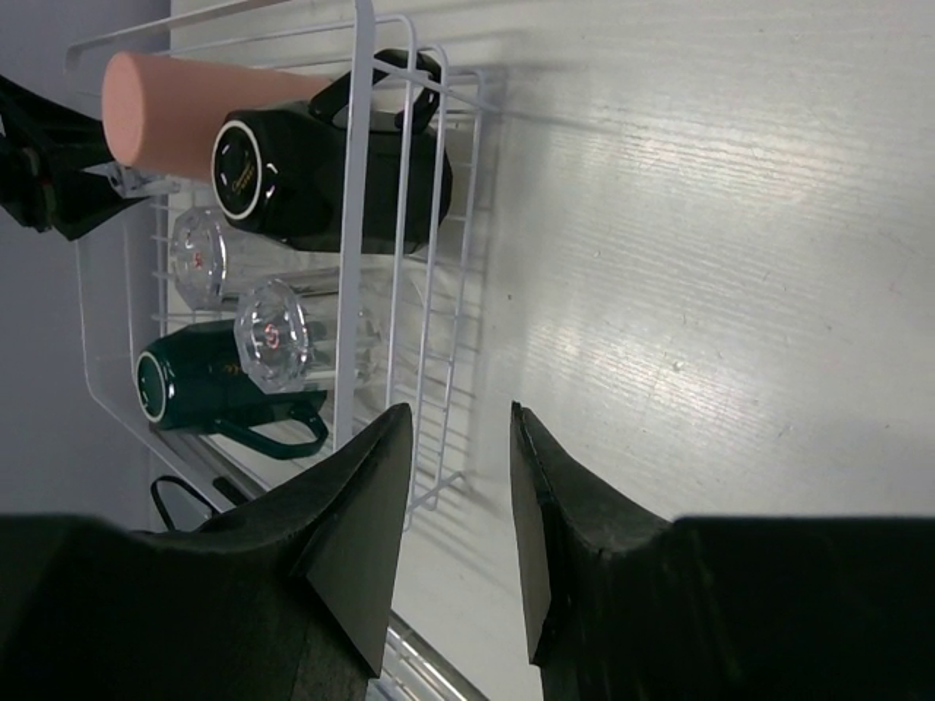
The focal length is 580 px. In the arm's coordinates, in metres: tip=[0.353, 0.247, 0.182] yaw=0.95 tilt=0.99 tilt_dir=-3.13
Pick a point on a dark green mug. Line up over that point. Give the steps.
Dark green mug: pixel (193, 386)
Going straight down, the gripper lands at: (707, 351)
Gap right in the picture ≈ -0.274 m
Gap up in the picture ≈ -0.034 m
Picture right, in the arm's axes = (cos(yaw), sin(yaw)) = (cos(0.95), sin(0.95)) = (0.582, 0.813)
Picture up, in the arm's axes = (-sin(yaw), cos(yaw)) = (-0.813, 0.582)
Move = gap right * picture right + gap up * picture up = -0.274 * (0.582, 0.813) + (-0.034) * (-0.813, 0.582) = (-0.132, -0.243) m
Goal = tip + move = (0.353, 0.247) + (-0.132, -0.243) = (0.221, 0.004) m
Distance to move = sqrt((-0.132)^2 + (-0.243)^2) = 0.277 m
Lined up to begin with (within 0.02 m)? 0.277 >= 0.02, so no
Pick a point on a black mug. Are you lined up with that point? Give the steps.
Black mug: pixel (278, 164)
Going straight down, the gripper lands at: (707, 351)
Gap right in the picture ≈ -0.155 m
Gap up in the picture ≈ 0.088 m
Picture right, in the arm's axes = (cos(yaw), sin(yaw)) = (cos(0.95), sin(0.95)) = (0.582, 0.813)
Picture up, in the arm's axes = (-sin(yaw), cos(yaw)) = (-0.813, 0.582)
Move = gap right * picture right + gap up * picture up = -0.155 * (0.582, 0.813) + 0.088 * (-0.813, 0.582) = (-0.162, -0.075) m
Goal = tip + move = (0.353, 0.247) + (-0.162, -0.075) = (0.191, 0.172) m
Distance to move = sqrt((-0.162)^2 + (-0.075)^2) = 0.179 m
Lined up (within 0.02 m)? 0.179 >= 0.02, so no
